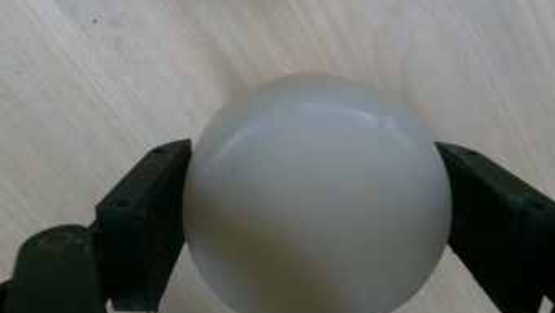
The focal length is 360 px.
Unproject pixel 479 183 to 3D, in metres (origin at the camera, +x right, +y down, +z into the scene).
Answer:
(0.044, 0.006, 0.077)

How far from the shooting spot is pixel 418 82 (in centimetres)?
14.8

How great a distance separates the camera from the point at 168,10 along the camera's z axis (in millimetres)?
137

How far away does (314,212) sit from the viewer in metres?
0.08

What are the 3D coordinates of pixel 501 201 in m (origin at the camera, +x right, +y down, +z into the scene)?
(0.044, 0.009, 0.070)

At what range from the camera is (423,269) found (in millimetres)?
83

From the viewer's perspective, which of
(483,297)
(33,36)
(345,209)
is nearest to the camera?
(345,209)

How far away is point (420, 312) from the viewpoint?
0.621ft

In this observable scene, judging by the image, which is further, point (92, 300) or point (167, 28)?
point (167, 28)

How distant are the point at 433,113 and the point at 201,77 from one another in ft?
0.33

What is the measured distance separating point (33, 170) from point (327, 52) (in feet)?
0.46

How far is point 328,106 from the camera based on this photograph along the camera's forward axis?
0.07 metres

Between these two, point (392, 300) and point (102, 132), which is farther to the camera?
point (102, 132)

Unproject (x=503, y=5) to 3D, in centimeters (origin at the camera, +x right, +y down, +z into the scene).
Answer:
(9.1, -6.1, 13.9)

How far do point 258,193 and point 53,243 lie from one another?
0.128 feet

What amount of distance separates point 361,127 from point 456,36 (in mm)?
99

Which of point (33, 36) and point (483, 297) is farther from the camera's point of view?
point (483, 297)

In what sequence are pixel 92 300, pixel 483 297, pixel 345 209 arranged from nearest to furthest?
pixel 92 300 → pixel 345 209 → pixel 483 297

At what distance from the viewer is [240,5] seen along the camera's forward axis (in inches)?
5.39

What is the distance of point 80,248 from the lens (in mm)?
62

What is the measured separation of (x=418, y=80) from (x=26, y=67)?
0.532 feet

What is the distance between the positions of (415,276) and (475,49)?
107 millimetres

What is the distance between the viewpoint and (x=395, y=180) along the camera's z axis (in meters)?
0.08
